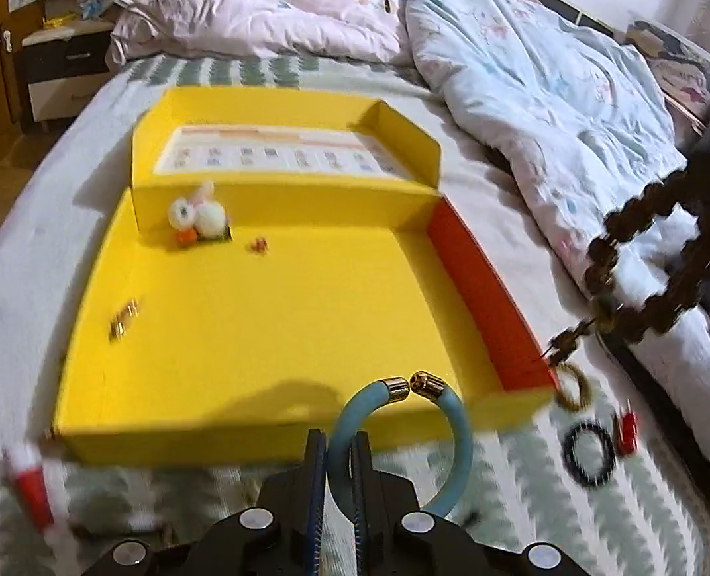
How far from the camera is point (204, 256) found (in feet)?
1.21

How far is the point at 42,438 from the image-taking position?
212mm

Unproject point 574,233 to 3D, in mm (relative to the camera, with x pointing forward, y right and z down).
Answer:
(482, 288, -79)

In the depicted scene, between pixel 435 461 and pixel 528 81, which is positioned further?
pixel 528 81

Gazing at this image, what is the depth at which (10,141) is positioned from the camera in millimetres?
1113

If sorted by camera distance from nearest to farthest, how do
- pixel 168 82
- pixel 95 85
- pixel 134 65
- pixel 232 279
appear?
pixel 232 279 → pixel 168 82 → pixel 134 65 → pixel 95 85

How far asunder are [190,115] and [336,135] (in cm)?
22.2

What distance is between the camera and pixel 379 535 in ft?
0.23

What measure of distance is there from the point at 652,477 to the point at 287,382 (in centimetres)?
37.9

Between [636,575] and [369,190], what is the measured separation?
45.8 centimetres

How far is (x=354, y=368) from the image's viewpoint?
12.07 inches

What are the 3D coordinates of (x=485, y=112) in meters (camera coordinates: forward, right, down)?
(0.678, 0.239, -0.328)

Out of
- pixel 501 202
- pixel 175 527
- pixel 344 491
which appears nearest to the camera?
pixel 344 491

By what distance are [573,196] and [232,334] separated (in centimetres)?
49.4

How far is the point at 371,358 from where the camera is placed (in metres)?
0.32

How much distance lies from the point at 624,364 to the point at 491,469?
27.6 centimetres

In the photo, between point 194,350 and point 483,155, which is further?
point 483,155

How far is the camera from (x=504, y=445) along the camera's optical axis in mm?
287

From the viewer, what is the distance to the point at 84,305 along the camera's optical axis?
23.9 cm

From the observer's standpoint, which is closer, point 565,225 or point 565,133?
point 565,225

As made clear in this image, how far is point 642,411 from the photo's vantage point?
37.5 cm

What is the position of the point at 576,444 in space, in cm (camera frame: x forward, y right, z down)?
(30.8, 20.1, 13.3)

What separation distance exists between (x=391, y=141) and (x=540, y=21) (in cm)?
108.8
